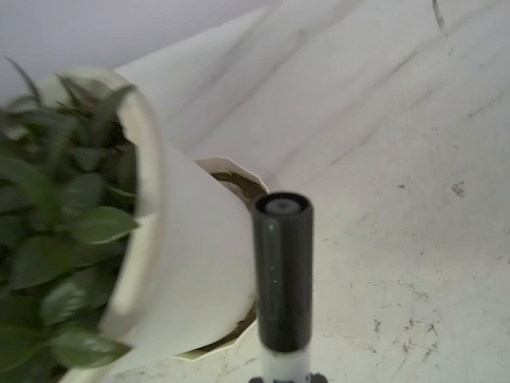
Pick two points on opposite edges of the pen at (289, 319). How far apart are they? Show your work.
True span ≈ 1.2 cm
Endpoints: (258, 319), (311, 319)
Span in pixels = 311 − 258 = 53 px
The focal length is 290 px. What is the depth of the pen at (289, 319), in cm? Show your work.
Depth = focal length × true span ÷ span in pixels = 290 × 1.2 ÷ 53 = 6.6 cm
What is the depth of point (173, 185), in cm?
12.8
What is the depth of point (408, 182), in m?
0.215
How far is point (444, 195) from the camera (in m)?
0.204
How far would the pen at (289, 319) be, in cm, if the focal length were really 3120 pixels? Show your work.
Depth = focal length × true span ÷ span in pixels = 3120 × 1.2 ÷ 53 = 70.6 cm
